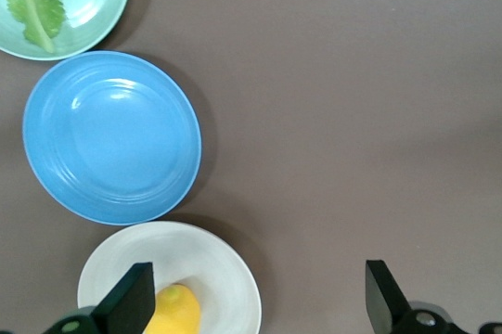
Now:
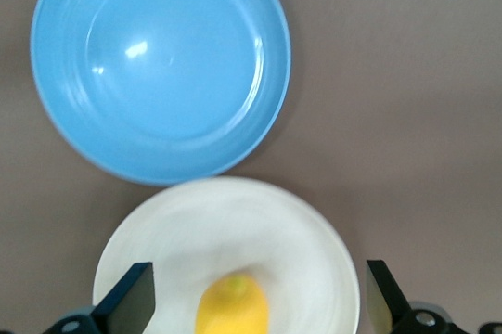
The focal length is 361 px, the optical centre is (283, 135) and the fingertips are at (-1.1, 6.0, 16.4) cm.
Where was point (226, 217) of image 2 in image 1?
[169, 244]
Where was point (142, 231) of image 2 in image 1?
[109, 256]
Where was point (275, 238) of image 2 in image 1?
[204, 258]
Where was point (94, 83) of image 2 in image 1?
[69, 154]
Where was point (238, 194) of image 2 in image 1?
[175, 229]
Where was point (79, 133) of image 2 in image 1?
[59, 190]
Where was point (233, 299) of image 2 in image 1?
[169, 303]
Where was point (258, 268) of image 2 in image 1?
[193, 280]
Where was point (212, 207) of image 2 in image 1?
[158, 237]
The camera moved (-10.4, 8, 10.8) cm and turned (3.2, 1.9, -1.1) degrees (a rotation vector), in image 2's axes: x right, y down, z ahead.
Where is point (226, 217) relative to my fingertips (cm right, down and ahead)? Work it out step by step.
Match in image 1: (169, 244)
Lens distortion: small
Without the rotation = (169, 244) rotated by (-3.2, -1.9, 1.1) degrees = (151, 265)
Shift in x = 151 - 226 = -75 px
Pixels from centre = 151 - 283 = -132 px
Depth = (focal length × move right - pixels from centre × move ahead) / shift = (361 × (-10.4) - (-132) × 10.8) / (-75) = (-3754.4 - (-1425.6)) / (-75) = -2328.8 / (-75) = 31.1 cm
Right of the camera = (x - centre x) × depth / focal length = (226 - 283) × 31.1 / 361 = -4.9 cm
Down from the camera = (y - centre y) × depth / focal length = (217 - 135) × 31.1 / 361 = 7.1 cm
From the fingertips = (right, down, depth) - fingertips = (-4.9, 7.1, 31.1) - (-1.1, 6.0, 16.4) = (-3.8, 1.1, 14.7) cm
Would the fingertips close on that exact spot? no
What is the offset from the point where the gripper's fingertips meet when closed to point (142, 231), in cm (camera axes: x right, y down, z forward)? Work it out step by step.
Match in image 1: (109, 256)
Lens distortion: small
Without the rotation = (109, 256) rotated by (-3.2, -1.9, 1.1) degrees = (88, 278)
Shift in x = 88 - 142 = -54 px
Pixels from centre = 88 - 283 = -195 px
Depth = (focal length × move right - pixels from centre × move ahead) / shift = (361 × (-10.4) - (-195) × 10.8) / (-54) = (-3754.4 - (-2106)) / (-54) = -1648.4 / (-54) = 30.5 cm
Right of the camera = (x - centre x) × depth / focal length = (142 - 283) × 30.5 / 361 = -11.9 cm
Down from the camera = (y - centre y) × depth / focal length = (231 - 135) × 30.5 / 361 = 8.1 cm
From the fingertips = (right, down, depth) - fingertips = (-11.9, 8.1, 30.5) - (-1.1, 6.0, 16.4) = (-10.8, 2.1, 14.1) cm
Would the fingertips close on that exact spot? no
